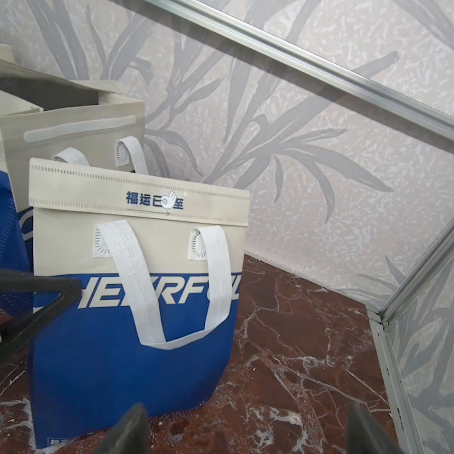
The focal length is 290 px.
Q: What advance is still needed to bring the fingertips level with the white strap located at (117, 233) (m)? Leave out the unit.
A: 0.161
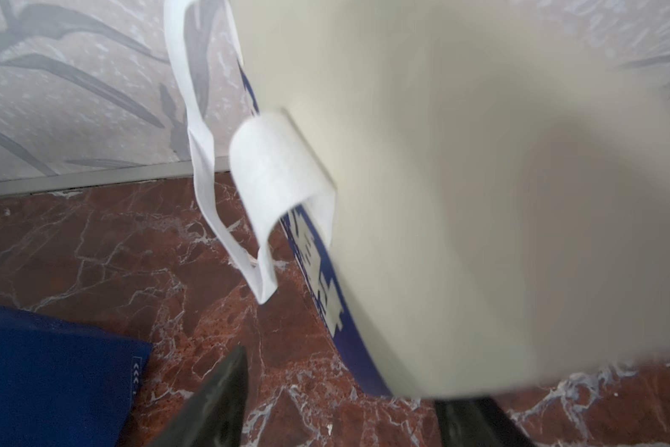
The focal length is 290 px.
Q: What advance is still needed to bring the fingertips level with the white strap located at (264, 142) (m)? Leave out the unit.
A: 0.009
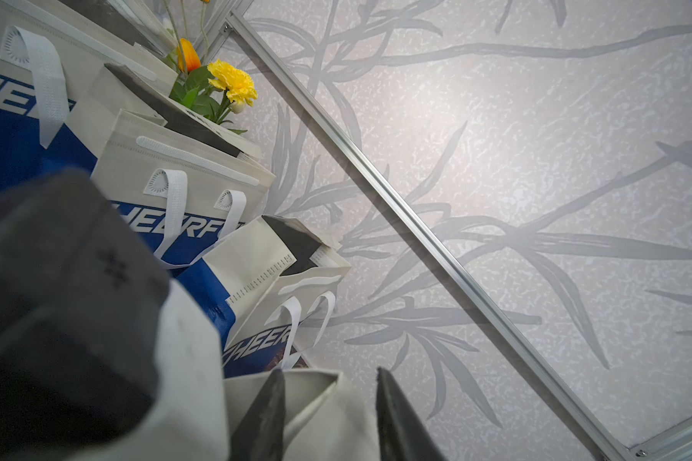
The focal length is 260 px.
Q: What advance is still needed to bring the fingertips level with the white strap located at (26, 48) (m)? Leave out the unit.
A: 0.224
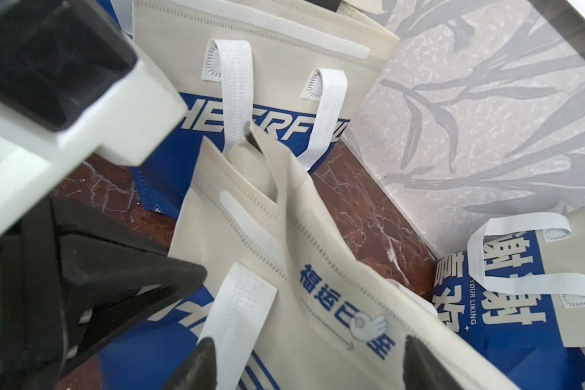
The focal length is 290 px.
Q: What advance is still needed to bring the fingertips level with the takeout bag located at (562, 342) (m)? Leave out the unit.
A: 0.141
